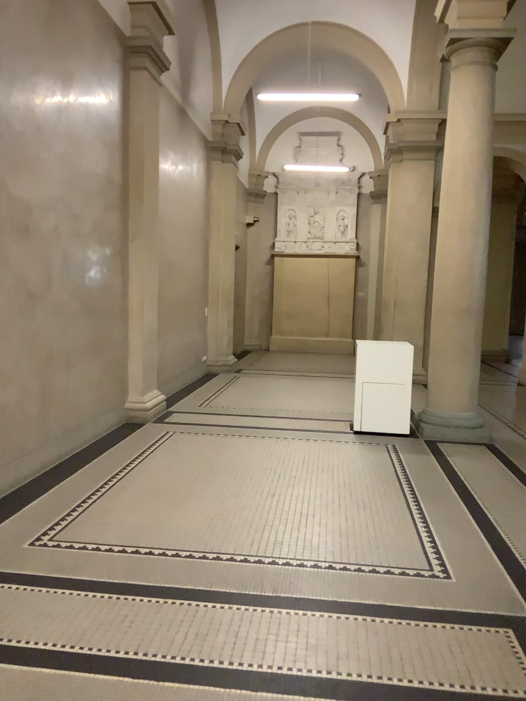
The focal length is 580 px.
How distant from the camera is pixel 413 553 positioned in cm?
340

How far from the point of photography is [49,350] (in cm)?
475

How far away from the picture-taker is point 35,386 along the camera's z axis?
4.59m

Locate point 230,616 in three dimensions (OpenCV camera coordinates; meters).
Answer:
(-0.16, 1.24, 2.69)

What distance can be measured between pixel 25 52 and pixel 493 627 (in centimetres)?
460

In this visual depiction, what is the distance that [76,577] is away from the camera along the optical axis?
301 centimetres

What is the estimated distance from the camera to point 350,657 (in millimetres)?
2400

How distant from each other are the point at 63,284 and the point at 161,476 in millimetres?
1797

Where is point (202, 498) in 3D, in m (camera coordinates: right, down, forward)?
(-0.44, 1.08, 4.18)

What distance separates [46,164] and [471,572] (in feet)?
13.4

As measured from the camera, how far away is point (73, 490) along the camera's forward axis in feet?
14.1

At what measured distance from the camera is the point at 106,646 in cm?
244

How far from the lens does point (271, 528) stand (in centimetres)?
369

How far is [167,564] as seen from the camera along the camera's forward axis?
3.18 meters

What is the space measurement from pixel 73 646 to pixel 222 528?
4.42 feet

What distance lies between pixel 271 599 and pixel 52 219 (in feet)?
11.1

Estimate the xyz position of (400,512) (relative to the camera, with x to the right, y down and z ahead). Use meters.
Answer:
(0.94, 1.13, 4.02)
